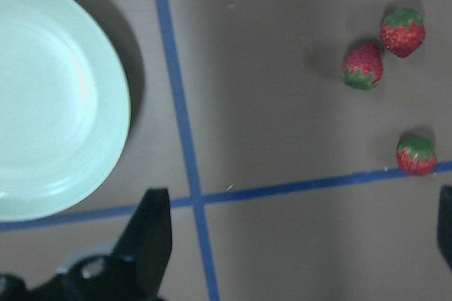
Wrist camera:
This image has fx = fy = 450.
To be in the horizontal centre of the wrist-camera image, the plate at (x=44, y=96) would need to be nudged to the right.
For the plate at (x=44, y=96) to get to the strawberry at (x=402, y=31), it must be dragged across the image to the right.
The vertical direction in the picture that takes the strawberry at (x=402, y=31) to the plate at (x=44, y=96) is down.
